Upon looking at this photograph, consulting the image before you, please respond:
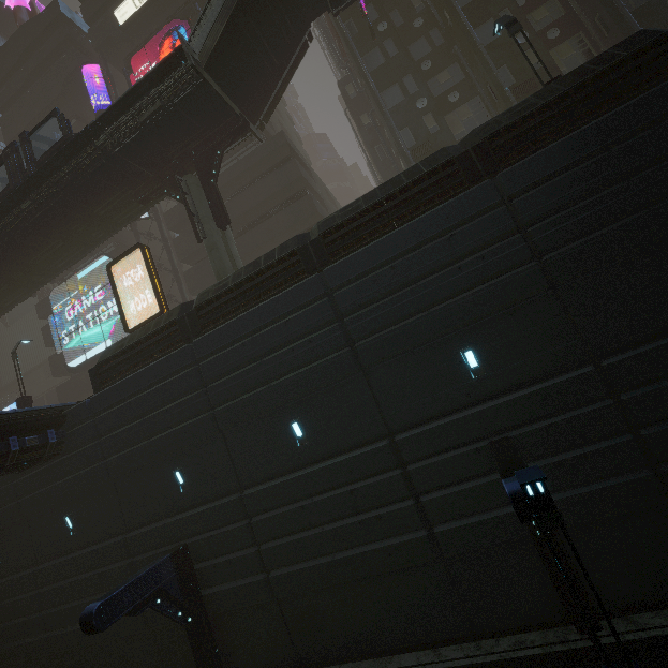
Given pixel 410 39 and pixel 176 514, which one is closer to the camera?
pixel 176 514

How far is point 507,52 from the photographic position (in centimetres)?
1938

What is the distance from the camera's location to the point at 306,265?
40.8 feet

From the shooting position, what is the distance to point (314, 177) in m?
29.1

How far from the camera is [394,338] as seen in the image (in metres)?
10.8

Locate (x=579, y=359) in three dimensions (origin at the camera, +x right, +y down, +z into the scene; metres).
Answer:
(6.67, 0.70, 9.27)

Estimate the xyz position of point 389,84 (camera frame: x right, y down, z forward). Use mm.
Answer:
(3498, -15691, 21617)

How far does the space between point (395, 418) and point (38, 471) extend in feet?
55.4

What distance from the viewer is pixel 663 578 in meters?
8.42

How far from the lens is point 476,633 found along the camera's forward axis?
974cm

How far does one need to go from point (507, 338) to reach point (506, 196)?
4.15 metres

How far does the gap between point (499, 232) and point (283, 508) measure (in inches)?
443

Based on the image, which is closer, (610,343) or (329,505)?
(610,343)

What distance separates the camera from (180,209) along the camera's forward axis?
1097 inches

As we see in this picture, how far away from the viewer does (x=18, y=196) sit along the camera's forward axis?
60.7 ft

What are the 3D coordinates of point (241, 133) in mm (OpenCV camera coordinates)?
(-4871, -10575, 18201)

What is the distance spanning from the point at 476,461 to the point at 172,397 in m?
11.2

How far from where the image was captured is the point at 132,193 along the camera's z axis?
20.0 metres

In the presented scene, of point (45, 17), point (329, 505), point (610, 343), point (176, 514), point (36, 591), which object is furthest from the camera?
point (45, 17)

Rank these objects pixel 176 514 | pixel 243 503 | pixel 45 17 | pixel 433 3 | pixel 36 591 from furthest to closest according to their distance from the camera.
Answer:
pixel 45 17 → pixel 433 3 → pixel 36 591 → pixel 176 514 → pixel 243 503

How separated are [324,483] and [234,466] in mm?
3732

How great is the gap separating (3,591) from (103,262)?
2345 cm

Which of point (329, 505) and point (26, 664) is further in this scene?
point (26, 664)
